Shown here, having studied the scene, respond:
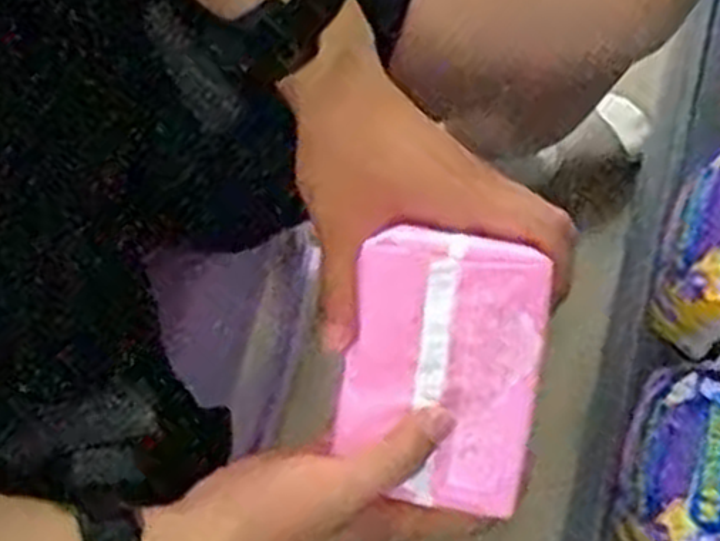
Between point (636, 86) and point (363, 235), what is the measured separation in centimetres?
65.4

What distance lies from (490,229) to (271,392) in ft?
1.52

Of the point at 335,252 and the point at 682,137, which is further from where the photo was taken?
the point at 682,137

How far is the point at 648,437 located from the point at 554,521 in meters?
0.16

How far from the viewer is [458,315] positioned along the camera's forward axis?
1.646ft

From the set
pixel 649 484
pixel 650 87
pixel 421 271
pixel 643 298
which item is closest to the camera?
pixel 421 271

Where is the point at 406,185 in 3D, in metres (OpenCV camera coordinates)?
(0.021, -0.039, 0.513)

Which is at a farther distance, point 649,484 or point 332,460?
point 649,484

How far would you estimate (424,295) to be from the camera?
50.0 centimetres

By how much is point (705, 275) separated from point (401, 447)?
1.328ft

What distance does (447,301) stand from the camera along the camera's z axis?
0.50 m

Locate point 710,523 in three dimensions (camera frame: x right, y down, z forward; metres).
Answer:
(0.236, 0.170, 0.769)

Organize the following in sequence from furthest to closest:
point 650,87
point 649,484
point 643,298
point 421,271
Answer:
point 650,87, point 643,298, point 649,484, point 421,271

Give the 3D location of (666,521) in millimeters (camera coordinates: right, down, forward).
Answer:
(209, 171, 777)

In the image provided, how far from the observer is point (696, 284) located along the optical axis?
2.703ft

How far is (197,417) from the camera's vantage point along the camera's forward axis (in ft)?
1.96

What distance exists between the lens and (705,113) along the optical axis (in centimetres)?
99.3

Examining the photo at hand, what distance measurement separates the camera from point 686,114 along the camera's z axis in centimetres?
102.7

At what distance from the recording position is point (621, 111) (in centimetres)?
109.9

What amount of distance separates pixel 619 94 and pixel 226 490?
738mm

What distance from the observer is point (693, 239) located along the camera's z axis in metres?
0.85

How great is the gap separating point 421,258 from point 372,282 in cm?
2.5

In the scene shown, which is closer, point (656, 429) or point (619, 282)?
point (656, 429)
